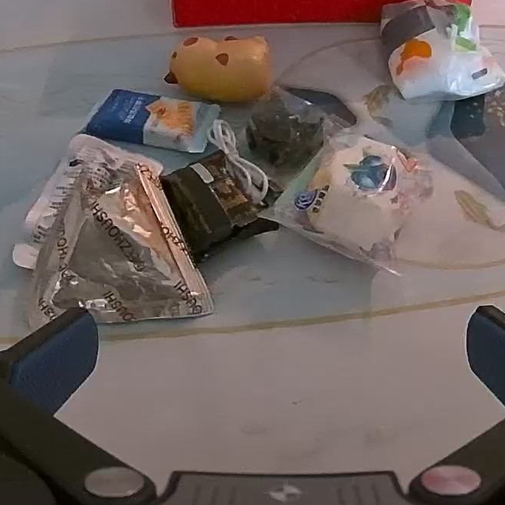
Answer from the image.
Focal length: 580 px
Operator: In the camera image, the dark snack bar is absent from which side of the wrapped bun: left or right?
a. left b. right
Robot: b.
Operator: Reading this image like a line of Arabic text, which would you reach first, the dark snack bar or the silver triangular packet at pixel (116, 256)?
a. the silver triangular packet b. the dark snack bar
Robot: b.
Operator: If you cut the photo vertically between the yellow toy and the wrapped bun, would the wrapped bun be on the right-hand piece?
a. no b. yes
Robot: b.
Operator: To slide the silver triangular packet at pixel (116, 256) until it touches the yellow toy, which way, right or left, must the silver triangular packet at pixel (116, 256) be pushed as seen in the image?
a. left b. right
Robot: b.
